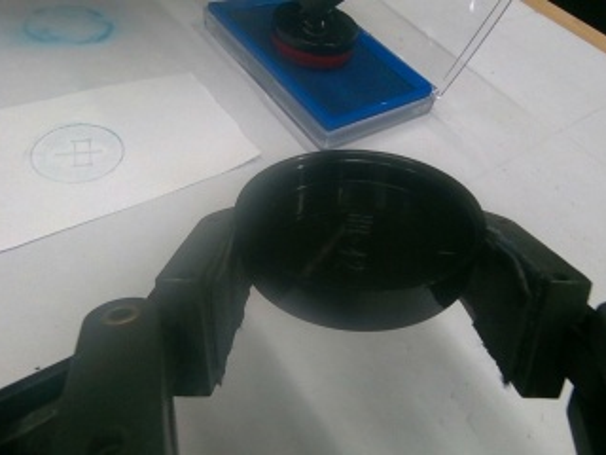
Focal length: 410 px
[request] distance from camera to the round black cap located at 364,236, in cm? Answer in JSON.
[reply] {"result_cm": 9.2}
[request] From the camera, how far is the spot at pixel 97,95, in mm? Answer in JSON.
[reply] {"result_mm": 221}
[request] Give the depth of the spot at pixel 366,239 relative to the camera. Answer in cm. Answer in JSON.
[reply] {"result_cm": 9.1}
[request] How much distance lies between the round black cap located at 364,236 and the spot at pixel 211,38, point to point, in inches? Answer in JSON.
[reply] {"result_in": 9.0}
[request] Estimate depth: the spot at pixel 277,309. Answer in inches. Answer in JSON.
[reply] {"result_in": 6.4}
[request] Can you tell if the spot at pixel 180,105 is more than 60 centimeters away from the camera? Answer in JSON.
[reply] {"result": false}
